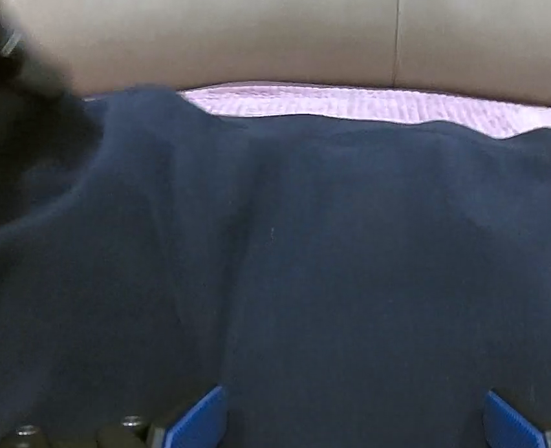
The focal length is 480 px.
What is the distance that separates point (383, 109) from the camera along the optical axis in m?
0.48

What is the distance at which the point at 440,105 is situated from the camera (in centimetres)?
49.6

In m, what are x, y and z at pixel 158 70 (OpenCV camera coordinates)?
(-0.163, -0.210, 0.620)

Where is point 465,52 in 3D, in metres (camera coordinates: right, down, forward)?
(0.233, -0.227, 0.552)

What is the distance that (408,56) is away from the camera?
0.57m

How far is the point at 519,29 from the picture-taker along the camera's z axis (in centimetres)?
52.6

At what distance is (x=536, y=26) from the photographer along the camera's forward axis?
520 mm

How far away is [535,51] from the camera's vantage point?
53.2 cm

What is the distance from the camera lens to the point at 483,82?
56.3cm

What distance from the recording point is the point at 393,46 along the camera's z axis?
0.57 meters

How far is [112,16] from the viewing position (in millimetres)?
600

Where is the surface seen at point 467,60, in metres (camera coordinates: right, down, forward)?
(0.237, -0.217, 0.556)
